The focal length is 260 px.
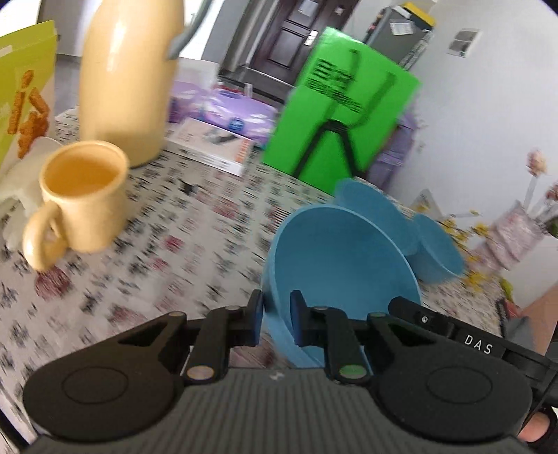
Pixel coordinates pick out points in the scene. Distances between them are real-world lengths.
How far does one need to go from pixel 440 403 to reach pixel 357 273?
19.3 cm

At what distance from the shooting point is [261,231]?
346 mm

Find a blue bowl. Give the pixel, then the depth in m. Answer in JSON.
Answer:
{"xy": [344, 265], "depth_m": 0.230}

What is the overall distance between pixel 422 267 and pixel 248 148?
1.192 ft

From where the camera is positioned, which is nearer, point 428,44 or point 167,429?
point 167,429

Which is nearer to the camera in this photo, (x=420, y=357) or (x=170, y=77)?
(x=420, y=357)

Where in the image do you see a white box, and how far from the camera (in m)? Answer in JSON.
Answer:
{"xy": [213, 147], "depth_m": 0.391}

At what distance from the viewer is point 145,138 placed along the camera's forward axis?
0.978 feet

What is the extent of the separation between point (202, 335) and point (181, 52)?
0.296 meters

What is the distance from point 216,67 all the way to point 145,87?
220 mm

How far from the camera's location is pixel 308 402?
0.159 ft

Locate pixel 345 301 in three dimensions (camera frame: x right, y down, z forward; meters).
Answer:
(0.061, 0.062, 0.224)

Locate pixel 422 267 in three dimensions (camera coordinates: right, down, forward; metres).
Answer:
(0.246, 0.059, 0.393)

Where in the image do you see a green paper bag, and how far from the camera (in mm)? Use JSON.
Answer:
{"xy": [344, 119], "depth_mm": 392}

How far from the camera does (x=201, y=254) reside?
28.3 centimetres

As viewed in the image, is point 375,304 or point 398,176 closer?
point 375,304

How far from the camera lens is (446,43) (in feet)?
5.111

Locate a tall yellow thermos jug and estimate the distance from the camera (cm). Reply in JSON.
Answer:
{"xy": [127, 77], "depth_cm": 22.1}

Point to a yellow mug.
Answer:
(78,196)

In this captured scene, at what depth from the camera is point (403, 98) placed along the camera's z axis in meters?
0.348

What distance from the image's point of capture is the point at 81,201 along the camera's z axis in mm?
169

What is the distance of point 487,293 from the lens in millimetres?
550
